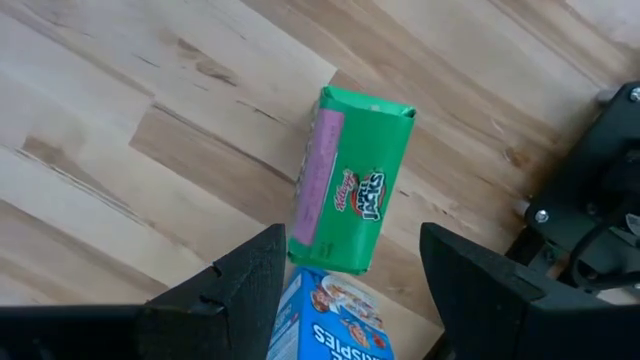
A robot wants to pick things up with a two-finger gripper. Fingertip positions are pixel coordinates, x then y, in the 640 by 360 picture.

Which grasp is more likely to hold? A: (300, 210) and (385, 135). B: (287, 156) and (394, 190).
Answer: B

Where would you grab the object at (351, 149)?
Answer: [[280, 161], [400, 190]]

